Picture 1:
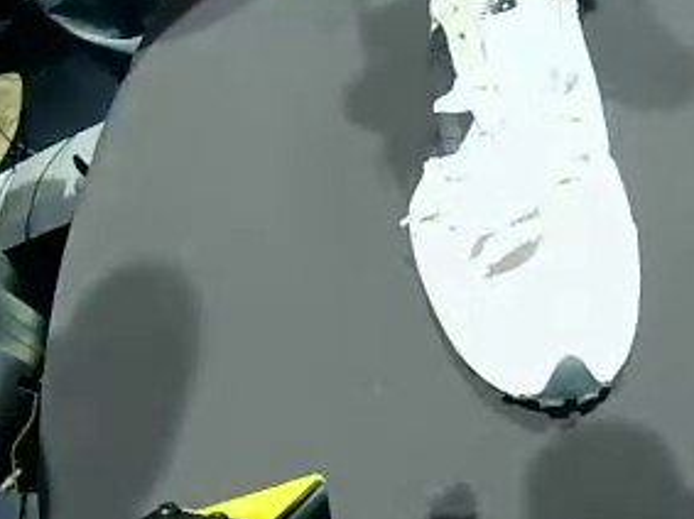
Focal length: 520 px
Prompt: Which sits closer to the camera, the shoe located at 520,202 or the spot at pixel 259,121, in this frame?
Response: The shoe located at 520,202

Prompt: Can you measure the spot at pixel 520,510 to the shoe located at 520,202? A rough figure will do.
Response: About 14 cm

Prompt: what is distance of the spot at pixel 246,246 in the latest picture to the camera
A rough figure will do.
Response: About 33 cm

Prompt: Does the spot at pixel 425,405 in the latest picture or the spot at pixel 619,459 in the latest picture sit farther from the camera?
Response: The spot at pixel 425,405 in the latest picture

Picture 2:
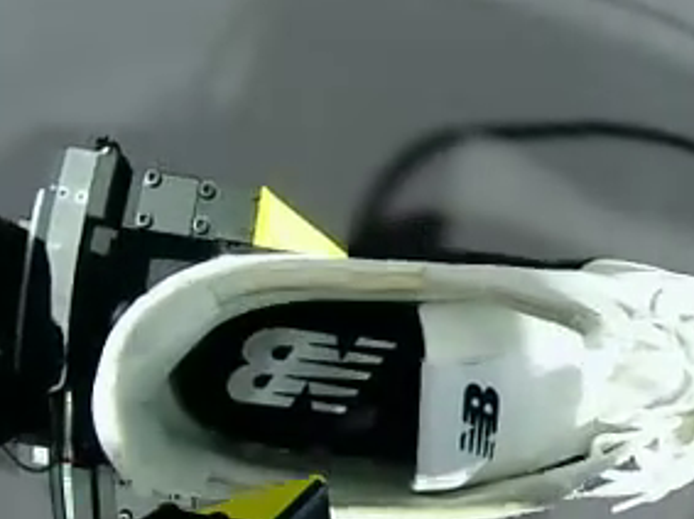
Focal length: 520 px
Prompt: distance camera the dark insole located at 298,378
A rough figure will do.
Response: About 18 cm

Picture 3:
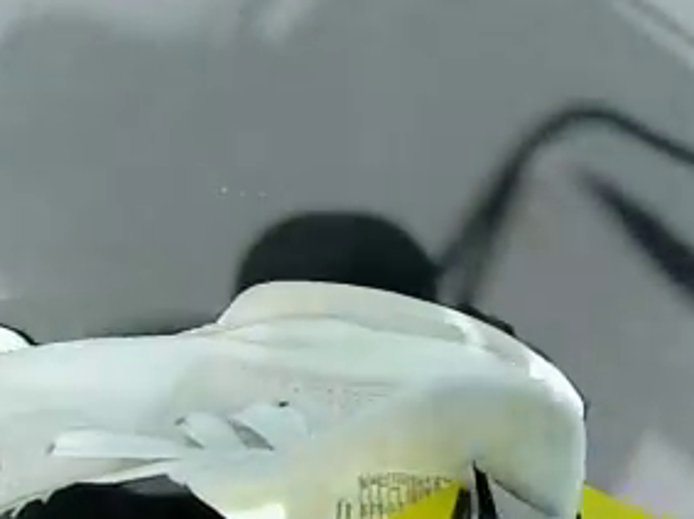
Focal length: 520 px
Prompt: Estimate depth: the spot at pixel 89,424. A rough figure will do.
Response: About 16 cm

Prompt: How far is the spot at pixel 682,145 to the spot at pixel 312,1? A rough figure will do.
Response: About 17 cm

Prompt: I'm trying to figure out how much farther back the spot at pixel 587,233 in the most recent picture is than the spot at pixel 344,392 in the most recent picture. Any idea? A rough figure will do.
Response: About 4 cm

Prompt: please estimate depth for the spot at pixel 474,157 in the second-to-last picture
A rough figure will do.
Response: About 23 cm

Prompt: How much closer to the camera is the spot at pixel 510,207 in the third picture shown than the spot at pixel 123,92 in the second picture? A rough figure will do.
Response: 4 cm

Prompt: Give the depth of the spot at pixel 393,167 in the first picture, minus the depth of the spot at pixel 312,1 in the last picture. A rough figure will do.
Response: 14 cm

